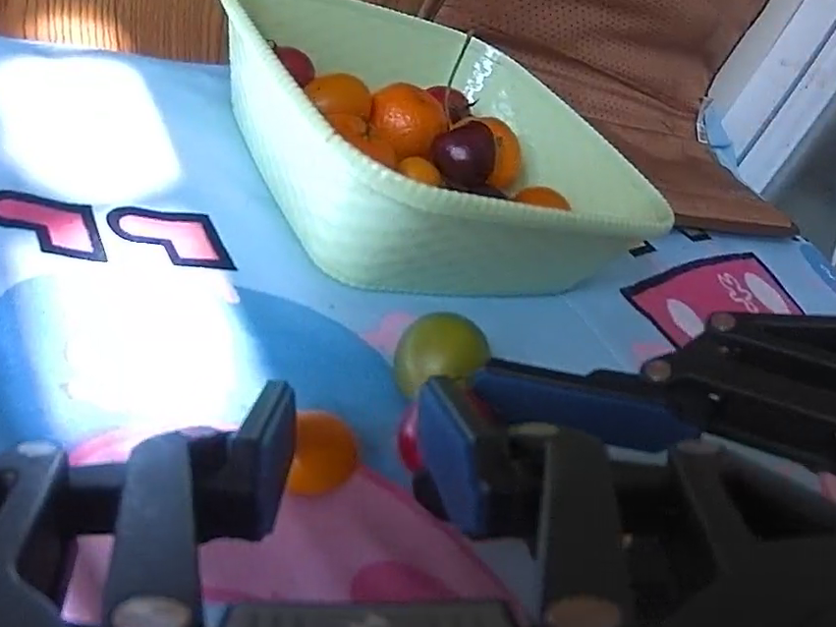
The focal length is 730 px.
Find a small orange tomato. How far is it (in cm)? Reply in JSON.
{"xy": [323, 453], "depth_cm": 16.8}
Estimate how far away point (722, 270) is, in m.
0.425
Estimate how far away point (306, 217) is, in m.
0.248
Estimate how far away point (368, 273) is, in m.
0.245
